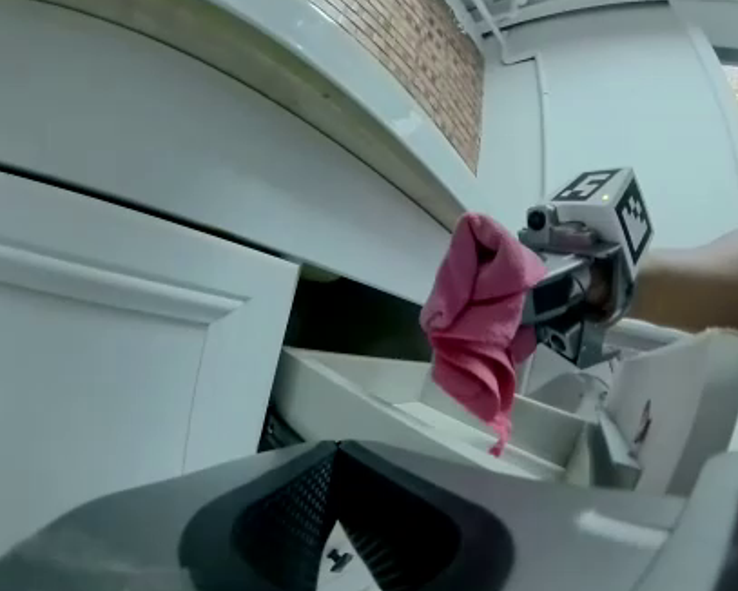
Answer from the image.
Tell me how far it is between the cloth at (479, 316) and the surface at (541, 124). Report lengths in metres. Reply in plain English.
The segment joining the cloth at (479, 316) and the surface at (541, 124) has a length of 1.644 m.

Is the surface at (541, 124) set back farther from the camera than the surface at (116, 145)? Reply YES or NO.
YES

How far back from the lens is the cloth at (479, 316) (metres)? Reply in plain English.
In this image, the depth of the cloth at (479, 316) is roughly 0.152 m.

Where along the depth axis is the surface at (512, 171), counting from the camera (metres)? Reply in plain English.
By my estimate, the surface at (512, 171) is 1.298 m from the camera.

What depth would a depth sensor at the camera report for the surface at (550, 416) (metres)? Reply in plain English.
From the viewpoint of this photo, the surface at (550, 416) is 0.274 m away.

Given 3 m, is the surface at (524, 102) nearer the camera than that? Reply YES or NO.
YES

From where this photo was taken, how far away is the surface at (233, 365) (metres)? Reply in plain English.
Measured from the camera, the surface at (233, 365) is 0.152 m away.

